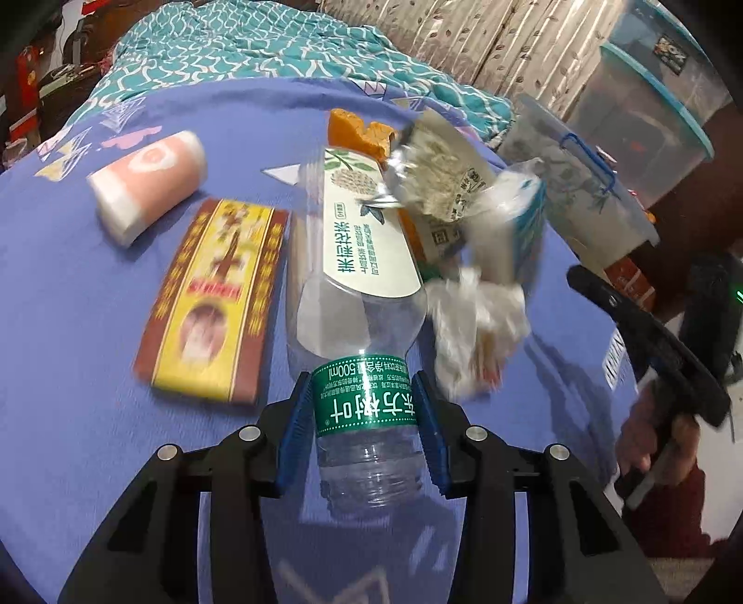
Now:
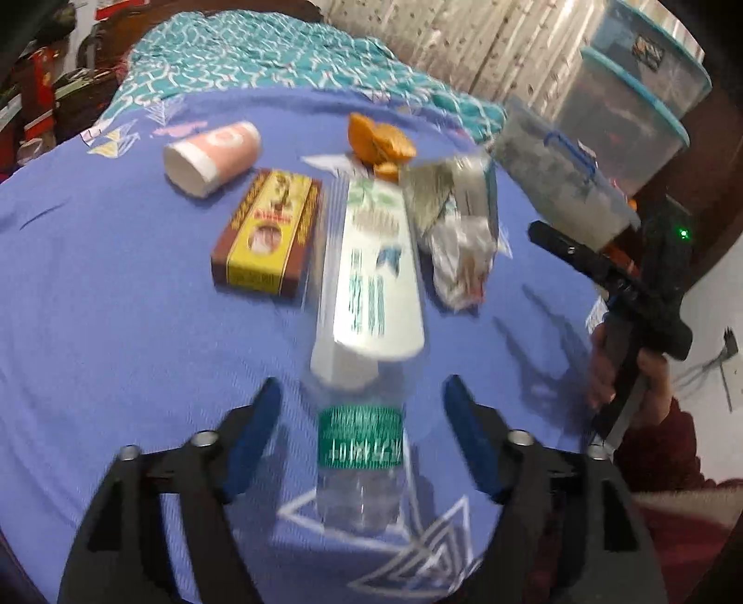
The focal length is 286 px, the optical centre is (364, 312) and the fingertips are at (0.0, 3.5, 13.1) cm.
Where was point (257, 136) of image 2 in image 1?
[199, 150]
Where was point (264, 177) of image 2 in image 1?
[207, 216]
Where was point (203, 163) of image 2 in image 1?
[121, 201]
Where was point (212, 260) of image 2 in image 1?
[135, 375]
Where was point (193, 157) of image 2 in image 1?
[109, 193]
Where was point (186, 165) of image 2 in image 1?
[104, 206]
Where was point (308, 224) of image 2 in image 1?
[265, 294]
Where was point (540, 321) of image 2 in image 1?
[555, 380]
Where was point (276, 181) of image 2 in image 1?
[223, 221]
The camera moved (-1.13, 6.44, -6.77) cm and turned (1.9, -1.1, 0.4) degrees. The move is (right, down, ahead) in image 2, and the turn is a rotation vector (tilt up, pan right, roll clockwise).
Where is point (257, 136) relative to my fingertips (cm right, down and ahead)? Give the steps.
In image 1: (199, 150)
Lens distortion: too large to triangulate
Depth ≈ 23.1 cm
Right of the camera ≈ -10.8 cm
Down from the camera ≈ -17.5 cm
From the fingertips = (right, down, depth) - fingertips = (-10.8, -17.5, 23.1) - (0.0, 3.5, 13.1) = (-10.8, -21.0, 10.0) cm
Between the fingers? no
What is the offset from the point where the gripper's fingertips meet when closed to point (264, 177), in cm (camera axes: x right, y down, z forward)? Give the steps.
In image 1: (207, 216)
Lens distortion: too large to triangulate
Depth ≈ 21.9 cm
Right of the camera ≈ -8.7 cm
Down from the camera ≈ -11.8 cm
From the fingertips = (right, down, depth) - fingertips = (-8.7, -11.8, 21.9) - (0.0, 3.5, 13.1) = (-8.7, -15.3, 8.8) cm
Between the fingers? no
